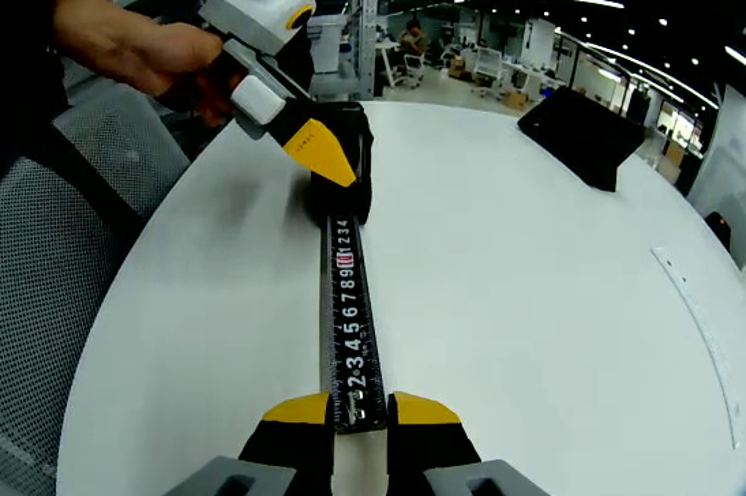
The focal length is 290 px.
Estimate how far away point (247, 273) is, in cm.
18.9
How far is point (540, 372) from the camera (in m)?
0.142
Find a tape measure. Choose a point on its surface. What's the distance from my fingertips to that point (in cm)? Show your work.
Where the fingertips would meet: pixel (371, 382), depth ≈ 12.5 cm
Tape measure: pixel (348, 320), depth ≈ 13.9 cm
Forward = object depth - fingertip depth = 13.9 - 12.5 = 1.4 cm
Right of the fingertips ≈ -1.1 cm
Down from the fingertips ≈ -2.7 cm
Total distance = sqrt(forward^2 + right^2 + down^2) = sqrt(1.4^2 + (-1.1)^2 + (-2.7)^2) = 3.2 cm
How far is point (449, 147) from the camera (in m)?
0.358
